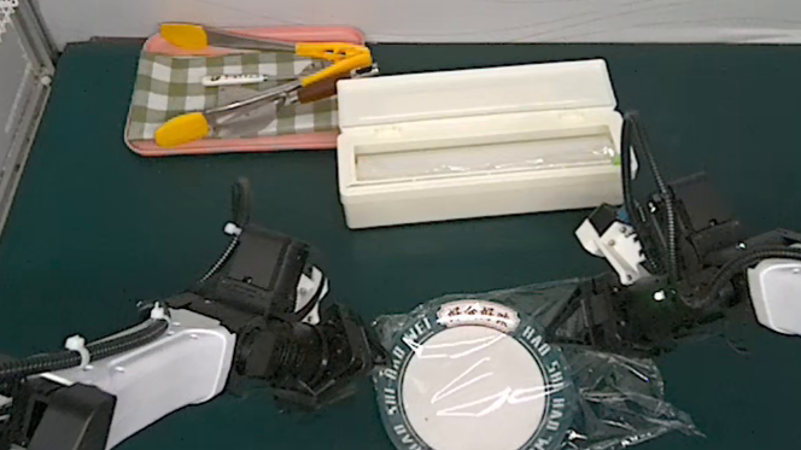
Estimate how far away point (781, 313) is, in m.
0.659
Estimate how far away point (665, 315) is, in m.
0.795
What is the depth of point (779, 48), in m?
1.252
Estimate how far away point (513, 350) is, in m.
0.927
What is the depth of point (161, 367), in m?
0.564
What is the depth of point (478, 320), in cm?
95.2
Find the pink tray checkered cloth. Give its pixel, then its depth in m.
(239, 93), 1.163 m
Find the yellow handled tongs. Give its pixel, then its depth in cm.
(319, 69), 116.4 cm
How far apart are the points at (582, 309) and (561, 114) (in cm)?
29.2
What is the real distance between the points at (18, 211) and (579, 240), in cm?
66.5
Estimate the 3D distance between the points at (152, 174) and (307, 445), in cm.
40.5
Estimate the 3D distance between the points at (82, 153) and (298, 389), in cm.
49.7
